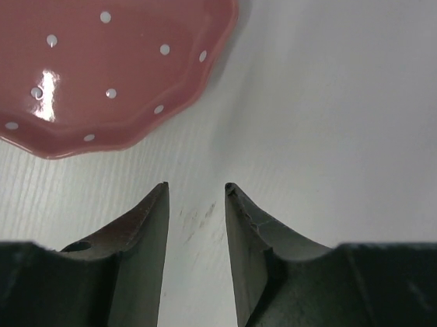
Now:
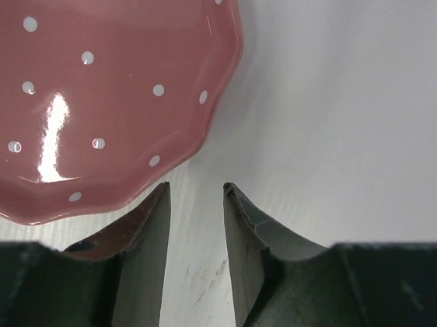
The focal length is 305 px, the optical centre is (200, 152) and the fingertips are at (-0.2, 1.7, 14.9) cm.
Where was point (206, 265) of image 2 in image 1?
[197, 208]
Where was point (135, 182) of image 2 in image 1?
[142, 127]
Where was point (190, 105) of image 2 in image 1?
[191, 62]
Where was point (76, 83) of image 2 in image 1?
[94, 39]
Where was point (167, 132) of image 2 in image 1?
[170, 86]
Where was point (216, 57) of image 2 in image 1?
[215, 23]
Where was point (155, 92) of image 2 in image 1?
[162, 50]
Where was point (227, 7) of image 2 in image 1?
out of view
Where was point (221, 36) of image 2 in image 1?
[220, 4]
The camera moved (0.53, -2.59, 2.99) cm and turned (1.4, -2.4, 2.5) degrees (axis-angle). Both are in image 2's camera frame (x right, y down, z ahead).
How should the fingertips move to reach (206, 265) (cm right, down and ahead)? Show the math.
In image 1: (197, 208)
Lens distortion: small
Corrected for the turn = (197, 208) rotated by (-1.4, 2.4, -2.5) degrees = (212, 216)
Parallax in y = 216 − 265 = -49 px
Pixels from centre = 216 − 152 = 64 px
Depth = (focal length × move down − pixels from centre × move ahead) ÷ parallax = (305 × (-2.59) − 64 × 2.99) ÷ (-49) = (-789.95 − 191.36) ÷ (-49) = -981.31 ÷ (-49) = 20.0 cm
Right of the camera = (x − centre x) × depth ÷ focal length = (206 − 200) × 20.0 ÷ 305 = 0.4 cm
Down from the camera = (y − centre y) × depth ÷ focal length = (265 − 152) × 20.0 ÷ 305 = 7.4 cm
Offset = (right, down, depth) − fingertips = (0.4, 7.4, 20.0) − (-0.2, 1.7, 14.9) = (0.6, 5.7, 5.1) cm
Would closing now pinch that exact spot? no
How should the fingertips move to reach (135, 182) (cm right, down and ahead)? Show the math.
In image 1: (142, 127)
Lens distortion: small
Corrected for the turn = (142, 127) rotated by (-1.4, 2.4, -2.5) degrees = (154, 137)
Parallax in y = 137 − 182 = -45 px
Pixels from centre = 137 − 152 = -15 px
Depth = (focal length × move down − pixels from centre × move ahead) ÷ parallax = (305 × (-2.59) − (-15) × 2.99) ÷ (-45) = (-789.95 − (-44.85)) ÷ (-45) = -745.1 ÷ (-45) = 16.6 cm
Right of the camera = (x − centre x) × depth ÷ focal length = (135 − 200) × 16.6 ÷ 305 = -3.5 cm
Down from the camera = (y − centre y) × depth ÷ focal length = (182 − 152) × 16.6 ÷ 305 = 1.6 cm
Offset = (right, down, depth) − fingertips = (-3.5, 1.6, 16.6) − (-0.2, 1.7, 14.9) = (-3.3, -0.1, 1.7) cm
Would closing now pinch that exact spot? maybe
